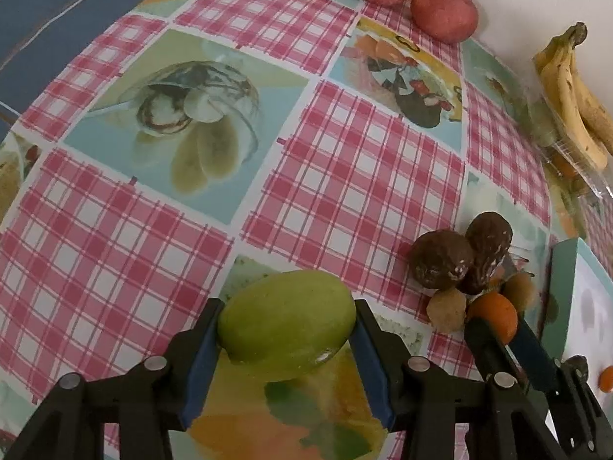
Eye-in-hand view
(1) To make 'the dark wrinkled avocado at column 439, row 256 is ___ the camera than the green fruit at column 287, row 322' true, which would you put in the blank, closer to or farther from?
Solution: farther from
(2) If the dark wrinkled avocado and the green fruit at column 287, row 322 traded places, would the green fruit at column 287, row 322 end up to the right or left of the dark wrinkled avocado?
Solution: right
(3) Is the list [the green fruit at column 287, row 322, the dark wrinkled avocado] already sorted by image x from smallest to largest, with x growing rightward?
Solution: yes
